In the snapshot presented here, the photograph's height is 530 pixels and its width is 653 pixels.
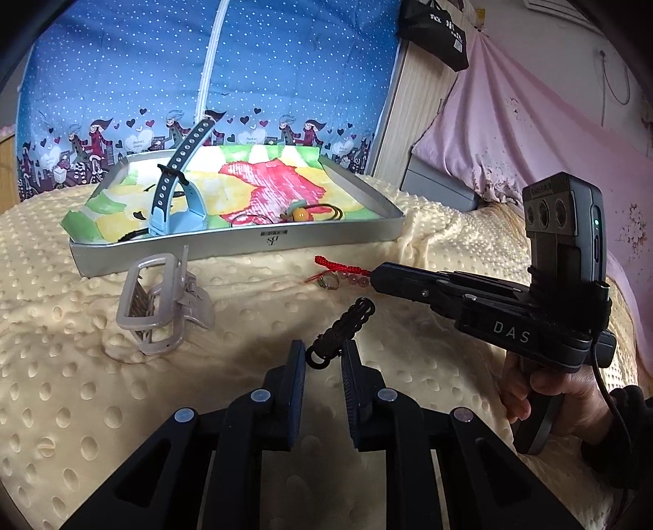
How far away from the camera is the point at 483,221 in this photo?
62.1 cm

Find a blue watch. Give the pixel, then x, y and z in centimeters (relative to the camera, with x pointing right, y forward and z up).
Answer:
(176, 204), at (-16.8, 24.3, 9.2)

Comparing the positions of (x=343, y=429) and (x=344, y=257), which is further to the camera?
(x=344, y=257)

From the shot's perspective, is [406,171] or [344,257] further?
[406,171]

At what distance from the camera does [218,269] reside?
18.8 centimetres

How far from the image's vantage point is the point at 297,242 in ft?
0.756

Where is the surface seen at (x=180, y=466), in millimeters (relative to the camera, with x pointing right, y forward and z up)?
(-38, 45, -48)

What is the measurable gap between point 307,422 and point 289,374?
36mm

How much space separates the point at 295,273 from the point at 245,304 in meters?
0.064

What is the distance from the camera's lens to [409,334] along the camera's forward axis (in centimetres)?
18.5

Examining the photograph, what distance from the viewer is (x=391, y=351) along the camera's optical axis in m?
0.164

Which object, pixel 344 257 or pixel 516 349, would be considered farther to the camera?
pixel 344 257

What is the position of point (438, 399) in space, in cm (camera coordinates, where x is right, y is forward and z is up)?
(7.4, 13.6, -7.3)

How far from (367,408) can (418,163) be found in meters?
1.347

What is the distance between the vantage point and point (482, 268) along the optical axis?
0.293 m

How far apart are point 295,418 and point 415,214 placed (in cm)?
36.8

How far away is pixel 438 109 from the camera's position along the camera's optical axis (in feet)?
3.400

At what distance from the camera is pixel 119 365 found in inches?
3.80

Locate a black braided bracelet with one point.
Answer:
(342, 330)
